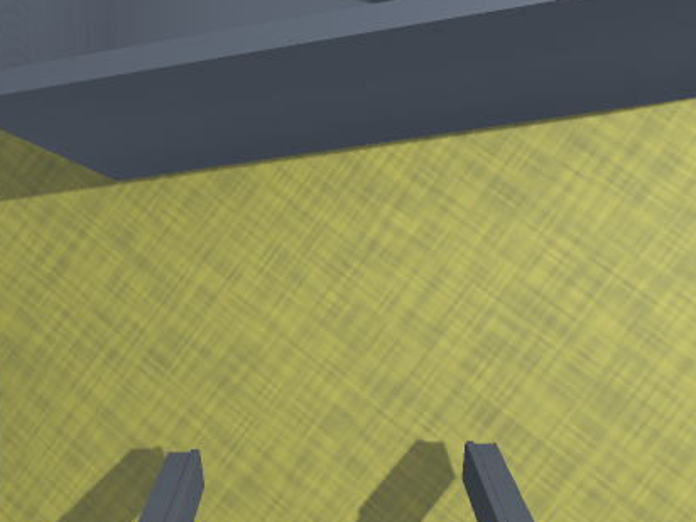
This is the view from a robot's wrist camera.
depth of pixel x=88, y=516 relative to pixel x=249, y=107, how much more
Measure in centimetres. Roughly is fine. Write numbers in words.
Answer: three centimetres
Tell me if pixel x=478, y=462 is farther away than pixel x=477, y=151. Reply YES or NO.
Answer: NO
At what distance from the camera does pixel x=83, y=254 appear (centimetres)? Roughly is fine. Write numbers in words.
Answer: sixteen centimetres
Find the distance between pixel x=419, y=198 and the camera. Measure in centimetres. Roughly is fine. Write numbers in words.
Answer: fifteen centimetres
What's the z-distance of pixel x=335, y=141 from the camera (centimetres)? Roughly is fine. Write numbers in words.
Answer: fifteen centimetres
what's the real distance pixel x=249, y=107 to pixel x=335, y=141
Measure in centimetres. Roughly is fine. Write numbers in words.
Answer: four centimetres
